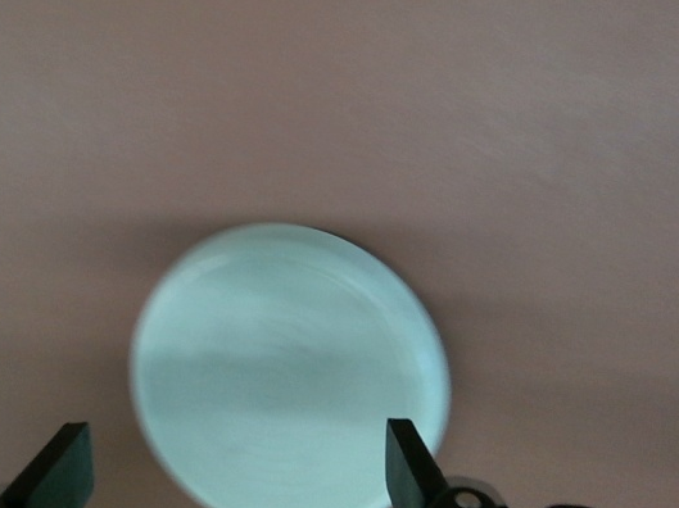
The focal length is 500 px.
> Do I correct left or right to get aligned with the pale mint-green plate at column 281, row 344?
For alignment with the pale mint-green plate at column 281, row 344, the direction of travel is right.
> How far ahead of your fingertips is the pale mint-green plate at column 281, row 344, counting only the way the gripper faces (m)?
The approach depth from the fingertips to the pale mint-green plate at column 281, row 344 is about 0.108 m.
